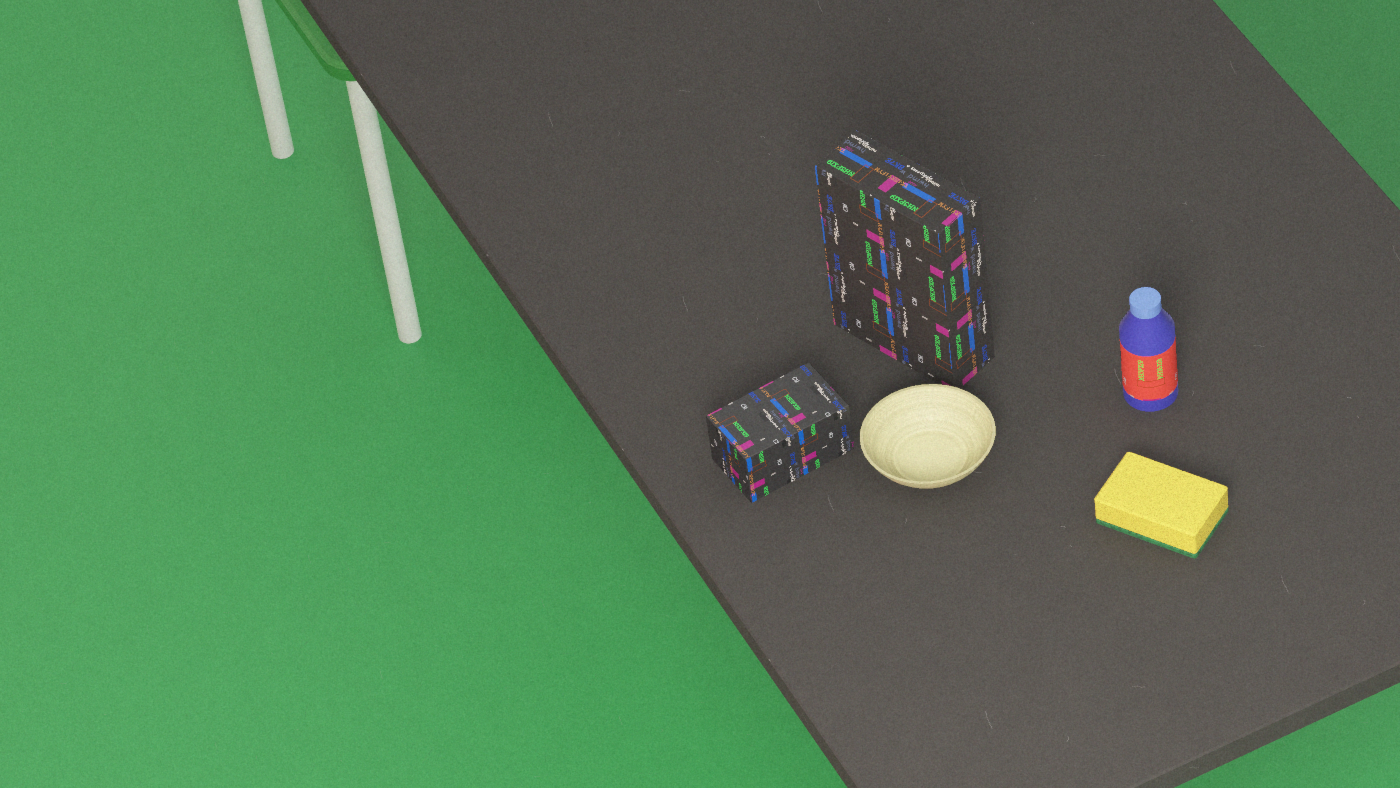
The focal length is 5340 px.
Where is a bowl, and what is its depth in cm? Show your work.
Location: (927, 435)
Endpoints: (860, 436), (994, 436)
Size in the image = 994 - 860 = 134 px
Physical size ~ 12.9 cm
Distance = focal length * physical size / size in the image = 5340 * 12.9 / 134 = 514.1 cm
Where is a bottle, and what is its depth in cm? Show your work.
Location: (1148, 353)
Endpoints: (1120, 351), (1175, 347)
Size in the image = sqrt((1175 - 1120)**2 + (351 - 347)**2) = 55 px
Physical size ~ 5.2 cm
Distance = focal length * physical size / size in the image = 5340 * 5.2 / 55 = 504.9 cm
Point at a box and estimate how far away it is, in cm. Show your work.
Location: (780, 432)
Endpoints: (718, 464), (843, 399)
Size in the image = sqrt((843 - 718)**2 + (464 - 399)**2) = 141 px
Physical size ~ 13.7 cm
Distance = focal length * physical size / size in the image = 5340 * 13.7 / 141 = 518.9 cm
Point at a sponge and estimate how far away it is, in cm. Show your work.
Location: (1161, 505)
Endpoints: (1105, 484), (1218, 525)
Size in the image = sqrt((1218 - 1105)**2 + (525 - 484)**2) = 120 px
Physical size ~ 11.4 cm
Distance = focal length * physical size / size in the image = 5340 * 11.4 / 120 = 507.3 cm
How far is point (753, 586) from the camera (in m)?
5.06
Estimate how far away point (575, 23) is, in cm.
562.9
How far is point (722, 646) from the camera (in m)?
6.04
